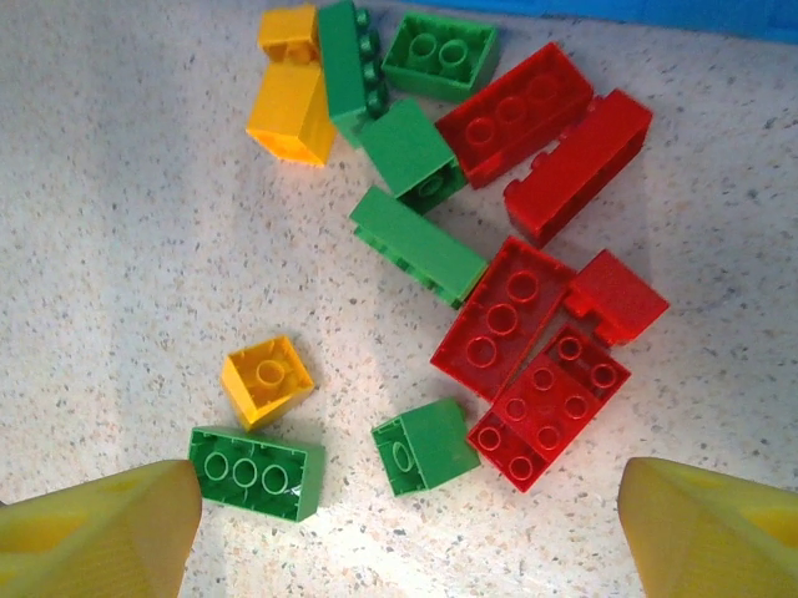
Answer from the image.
Is the claw hovering to the right of the yellow lego at (267, 380)?
Answer:
yep
Are the fingertips left or right of the green studded plastic brick at (253, 472) from this viewpoint?
Answer:
right
With respect to the picture, does the yellow lego at (267, 380) head down or up to reach the green studded plastic brick at (253, 472)?
Answer:
down
With a forward move of 4 centimetres, do the fingertips end up beyond where they'd be level with the green studded plastic brick at (253, 472)?
Answer:
nope
